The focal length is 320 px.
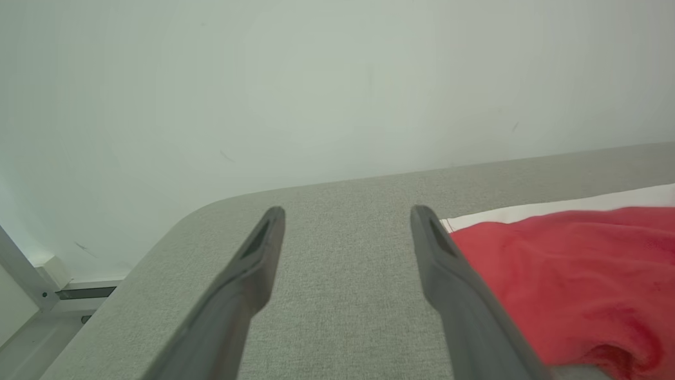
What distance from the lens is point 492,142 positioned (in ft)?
2.05

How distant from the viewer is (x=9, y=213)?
0.81 meters

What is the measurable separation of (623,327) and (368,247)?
0.21 metres

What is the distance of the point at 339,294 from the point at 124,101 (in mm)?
642

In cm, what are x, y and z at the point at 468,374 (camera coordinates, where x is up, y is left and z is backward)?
(-4.1, -2.9, -6.6)

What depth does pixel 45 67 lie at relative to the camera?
2.104ft

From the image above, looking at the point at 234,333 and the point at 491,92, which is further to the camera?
the point at 491,92

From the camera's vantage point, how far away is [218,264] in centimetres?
35.9

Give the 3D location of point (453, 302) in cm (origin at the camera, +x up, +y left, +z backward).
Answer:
(-2.9, -2.9, -7.7)

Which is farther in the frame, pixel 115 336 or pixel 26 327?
pixel 26 327

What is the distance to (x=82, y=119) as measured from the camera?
0.68m

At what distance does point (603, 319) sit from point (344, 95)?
52.4 cm

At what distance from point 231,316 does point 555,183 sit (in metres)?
0.43

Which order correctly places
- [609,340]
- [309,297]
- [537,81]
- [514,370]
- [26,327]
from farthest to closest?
[26,327], [537,81], [309,297], [609,340], [514,370]

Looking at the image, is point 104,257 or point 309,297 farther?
point 104,257

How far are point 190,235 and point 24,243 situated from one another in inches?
31.01

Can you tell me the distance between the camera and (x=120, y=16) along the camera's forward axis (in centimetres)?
58.5

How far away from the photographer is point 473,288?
0.07 m

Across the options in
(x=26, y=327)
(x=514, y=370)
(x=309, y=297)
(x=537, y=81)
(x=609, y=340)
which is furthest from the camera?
(x=26, y=327)

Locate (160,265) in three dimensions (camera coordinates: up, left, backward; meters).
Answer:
(-0.096, 0.223, -0.393)

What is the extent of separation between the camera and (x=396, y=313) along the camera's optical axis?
0.25m

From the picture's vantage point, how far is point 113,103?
0.66 metres

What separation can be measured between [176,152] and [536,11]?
2.425 ft
